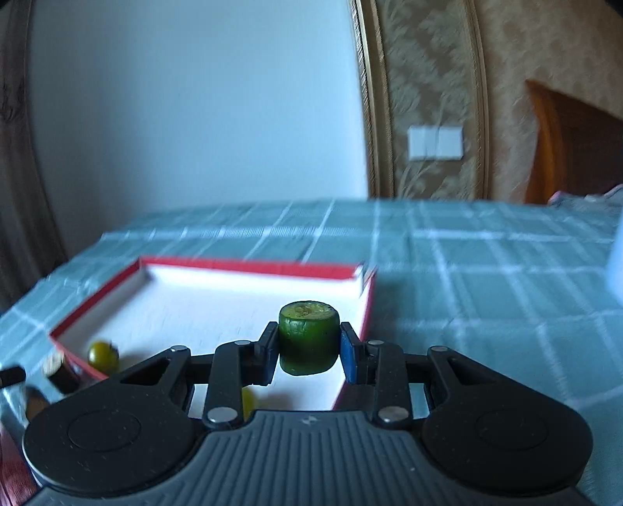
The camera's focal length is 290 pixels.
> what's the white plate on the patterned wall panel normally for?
switching lights or plugging in power
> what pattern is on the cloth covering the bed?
plaid, pale lines on blue-green
> depth from camera for point (129,364)
Answer in centimetres.
23.5 cm
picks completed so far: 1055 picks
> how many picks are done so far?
1055 picks
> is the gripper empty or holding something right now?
holding something
> What's the z-distance of the point at (307,336) from the camera, in centimetres?
11.8 cm
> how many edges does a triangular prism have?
9
